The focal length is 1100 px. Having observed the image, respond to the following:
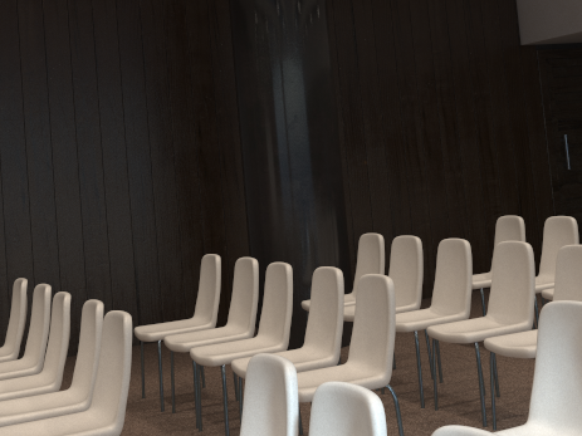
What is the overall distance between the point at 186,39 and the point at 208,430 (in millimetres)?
4521

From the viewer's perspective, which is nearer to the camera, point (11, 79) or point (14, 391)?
point (14, 391)

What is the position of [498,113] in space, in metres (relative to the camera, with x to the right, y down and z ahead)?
(2.16, -1.07, 11.34)

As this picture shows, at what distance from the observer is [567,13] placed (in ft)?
34.9

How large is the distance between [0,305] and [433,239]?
4.14 meters

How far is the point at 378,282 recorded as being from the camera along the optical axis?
5.28m

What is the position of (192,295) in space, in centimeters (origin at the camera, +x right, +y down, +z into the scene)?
(-87, 67, 1011)

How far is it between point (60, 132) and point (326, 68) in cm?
247

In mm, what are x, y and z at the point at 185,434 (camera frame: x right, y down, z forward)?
(-584, 1191, 6495)

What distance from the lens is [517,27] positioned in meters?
11.4

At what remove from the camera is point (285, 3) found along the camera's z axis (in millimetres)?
8524

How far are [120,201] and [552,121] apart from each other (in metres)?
4.72

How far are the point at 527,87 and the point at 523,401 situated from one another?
5743 mm

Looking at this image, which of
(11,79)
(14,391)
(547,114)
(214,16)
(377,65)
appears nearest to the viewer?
(14,391)

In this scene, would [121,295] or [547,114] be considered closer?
[121,295]

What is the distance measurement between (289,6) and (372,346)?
12.9 feet

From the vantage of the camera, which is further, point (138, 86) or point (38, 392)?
point (138, 86)

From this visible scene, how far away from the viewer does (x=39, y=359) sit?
6298 millimetres

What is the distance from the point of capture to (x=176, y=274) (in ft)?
33.0

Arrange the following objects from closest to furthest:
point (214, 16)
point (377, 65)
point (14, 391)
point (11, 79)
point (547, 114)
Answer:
point (14, 391) → point (11, 79) → point (214, 16) → point (377, 65) → point (547, 114)

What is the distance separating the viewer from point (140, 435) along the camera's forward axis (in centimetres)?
658

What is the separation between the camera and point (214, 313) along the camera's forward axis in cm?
730

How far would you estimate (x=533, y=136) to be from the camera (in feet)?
37.8
